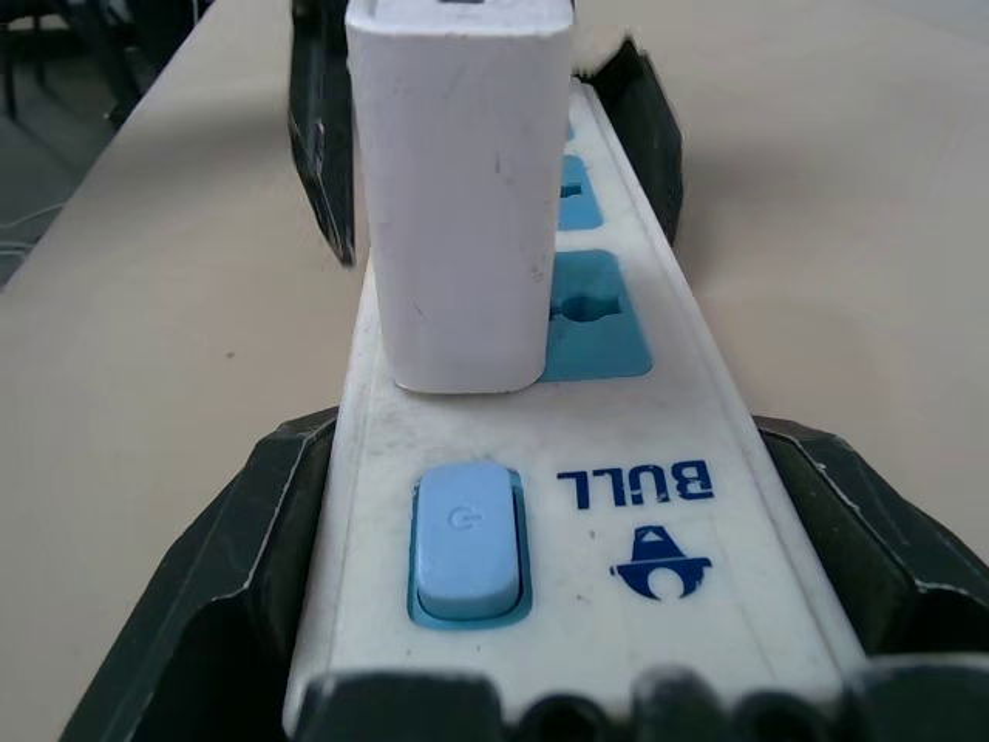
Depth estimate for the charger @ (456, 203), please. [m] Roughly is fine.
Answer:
Approx. 0.07m
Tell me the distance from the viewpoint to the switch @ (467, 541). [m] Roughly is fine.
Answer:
Approx. 0.07m
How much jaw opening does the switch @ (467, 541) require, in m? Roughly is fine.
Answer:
Approx. 0.01m
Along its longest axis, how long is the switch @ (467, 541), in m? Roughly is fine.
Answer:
Approx. 0.02m
